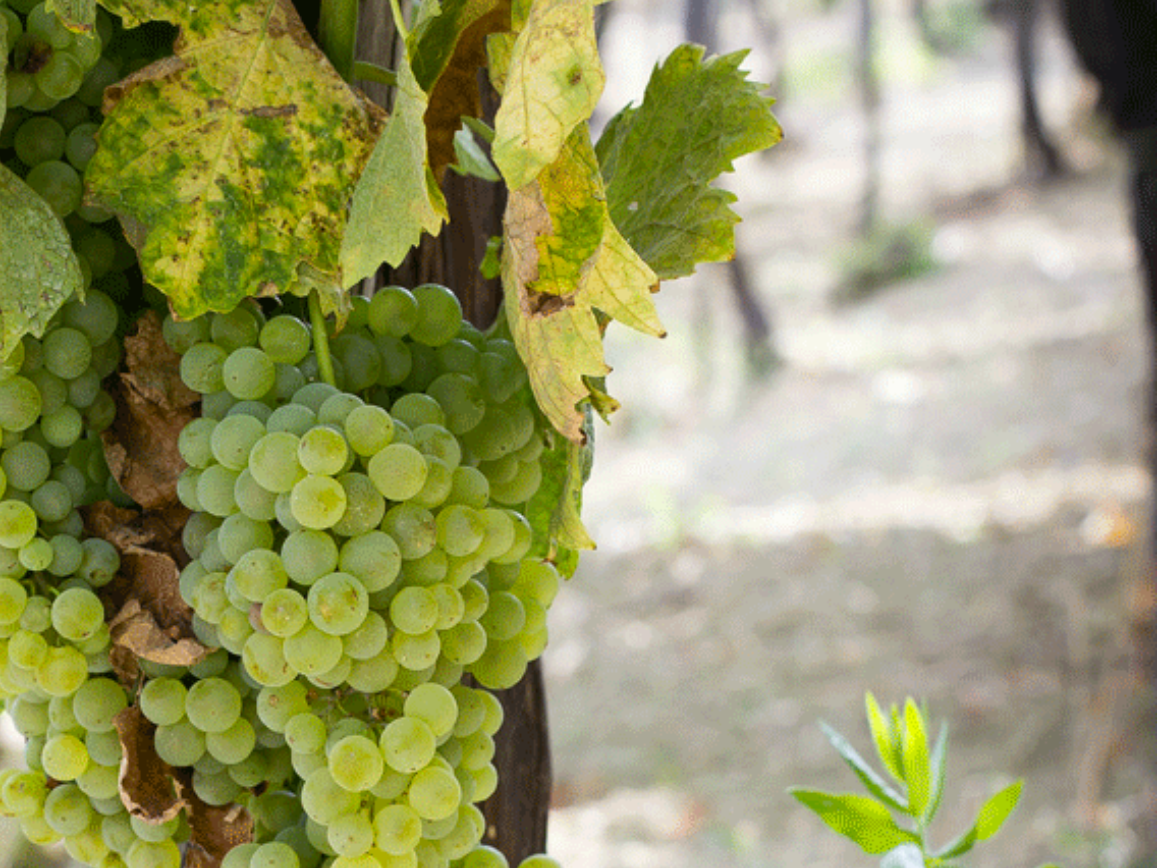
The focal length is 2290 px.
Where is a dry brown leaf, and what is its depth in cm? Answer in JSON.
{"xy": [149, 418], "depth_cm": 55.5}
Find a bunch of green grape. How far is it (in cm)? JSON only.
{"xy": [286, 630], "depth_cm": 51.0}
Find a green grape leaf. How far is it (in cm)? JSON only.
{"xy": [225, 82], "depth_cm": 52.7}
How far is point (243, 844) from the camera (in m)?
0.546
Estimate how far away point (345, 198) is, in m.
0.530
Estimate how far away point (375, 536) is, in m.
0.512
